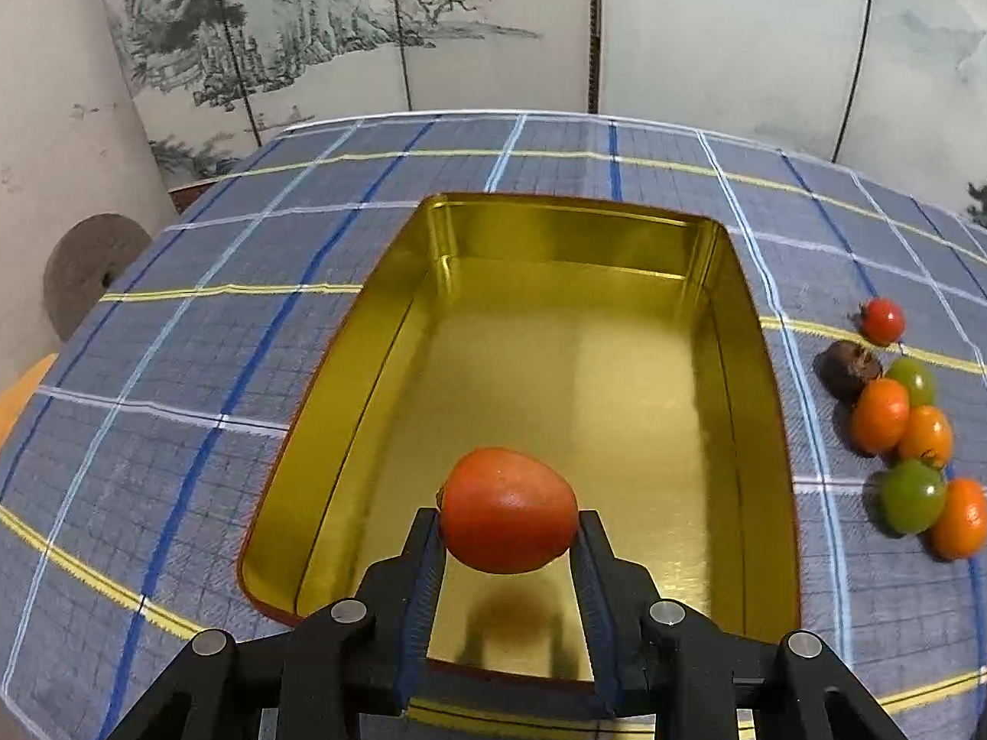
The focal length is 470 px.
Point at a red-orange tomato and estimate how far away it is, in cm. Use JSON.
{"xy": [509, 515], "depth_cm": 10.6}
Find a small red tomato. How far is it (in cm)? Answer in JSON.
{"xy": [883, 322], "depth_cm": 22.4}
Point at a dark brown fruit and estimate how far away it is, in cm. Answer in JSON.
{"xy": [849, 367], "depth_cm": 20.2}
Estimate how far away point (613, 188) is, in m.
0.353
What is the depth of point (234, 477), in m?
0.201
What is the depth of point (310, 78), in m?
0.923
